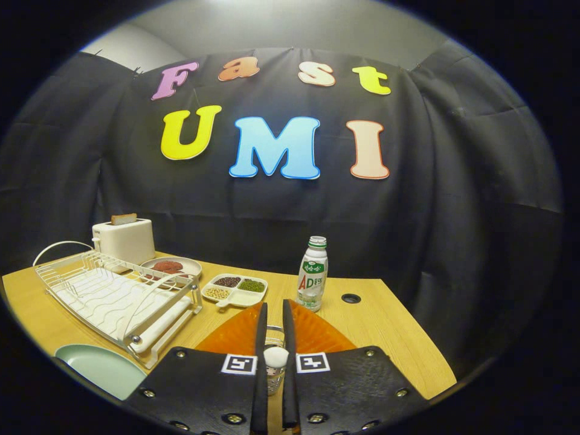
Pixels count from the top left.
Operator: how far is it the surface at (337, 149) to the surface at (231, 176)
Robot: Looks like 43.4 centimeters.
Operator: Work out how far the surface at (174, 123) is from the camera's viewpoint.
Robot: About 73.0 centimeters from the camera.
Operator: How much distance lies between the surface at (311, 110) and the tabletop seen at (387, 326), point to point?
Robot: About 88.2 centimeters apart.
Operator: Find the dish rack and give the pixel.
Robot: (118, 296)
